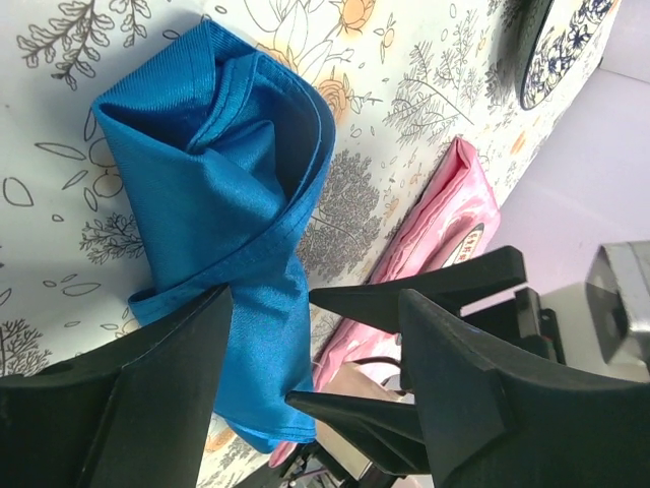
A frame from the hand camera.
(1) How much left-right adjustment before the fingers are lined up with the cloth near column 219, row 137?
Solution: 2.8 cm to the left
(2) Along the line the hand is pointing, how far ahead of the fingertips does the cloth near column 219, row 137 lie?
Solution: roughly 2.1 cm
